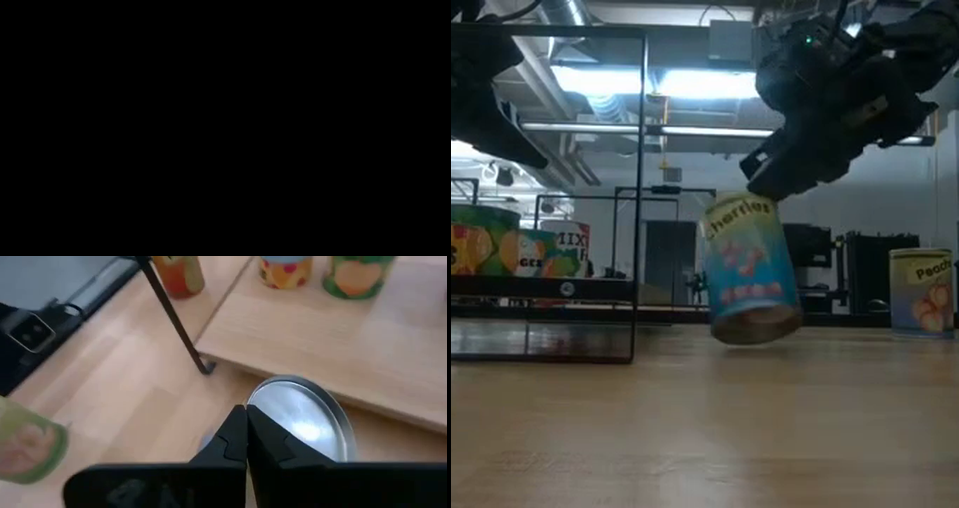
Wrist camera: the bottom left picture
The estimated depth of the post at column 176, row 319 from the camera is 20.6cm.
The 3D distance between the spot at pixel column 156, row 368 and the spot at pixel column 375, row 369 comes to 23.7cm.
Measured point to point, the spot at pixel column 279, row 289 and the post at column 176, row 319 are 13.6cm apart.
